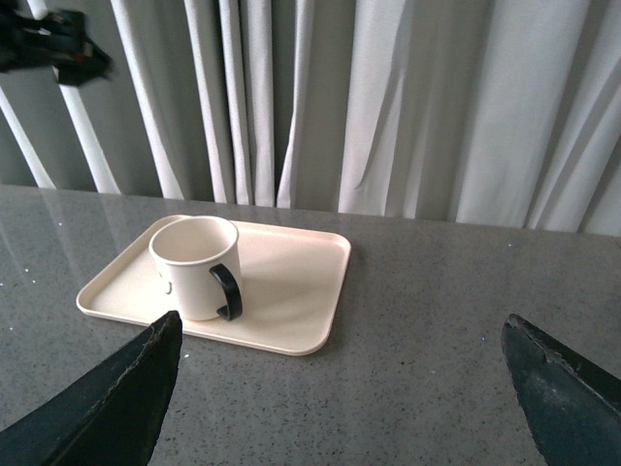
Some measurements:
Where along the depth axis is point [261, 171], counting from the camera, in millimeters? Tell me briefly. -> Along the camera's viewing axis, point [261, 171] is 636 millimeters out.
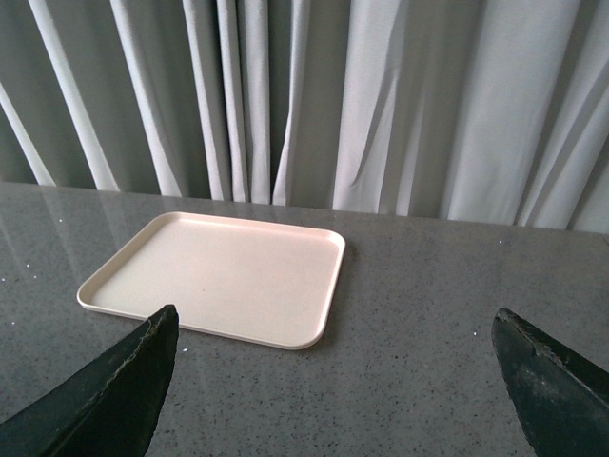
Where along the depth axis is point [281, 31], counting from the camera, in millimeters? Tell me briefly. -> Along the camera's viewing axis, point [281, 31] is 516 millimeters out.
